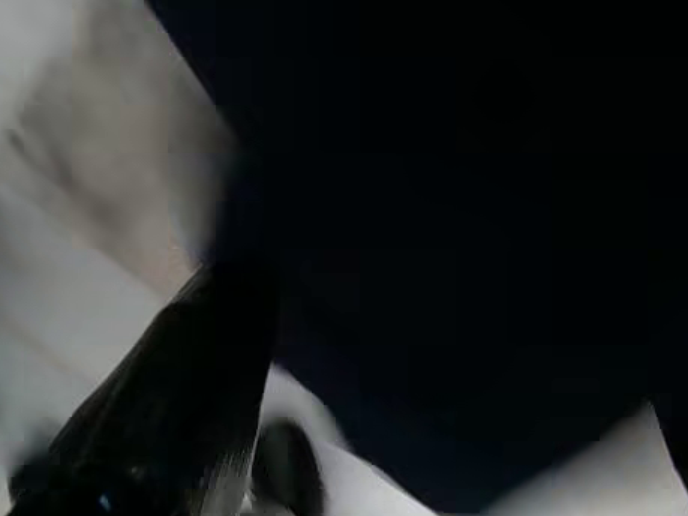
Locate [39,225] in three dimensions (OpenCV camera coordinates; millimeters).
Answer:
(-319, -34, 641)

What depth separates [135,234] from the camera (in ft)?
2.03

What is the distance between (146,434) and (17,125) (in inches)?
27.83

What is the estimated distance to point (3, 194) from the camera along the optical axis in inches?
25.67

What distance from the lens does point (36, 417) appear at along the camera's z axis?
25.20 inches

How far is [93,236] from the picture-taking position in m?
0.63

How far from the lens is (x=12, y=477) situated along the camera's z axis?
63.9 cm

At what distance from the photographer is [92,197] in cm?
62.8

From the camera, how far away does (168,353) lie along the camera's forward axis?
69mm

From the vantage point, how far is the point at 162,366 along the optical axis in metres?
0.07

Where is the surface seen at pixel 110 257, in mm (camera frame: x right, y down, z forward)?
(-239, -2, 627)

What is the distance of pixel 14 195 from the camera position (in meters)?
0.65

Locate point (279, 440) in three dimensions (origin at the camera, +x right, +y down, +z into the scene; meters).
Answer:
(-0.062, 0.174, 0.599)
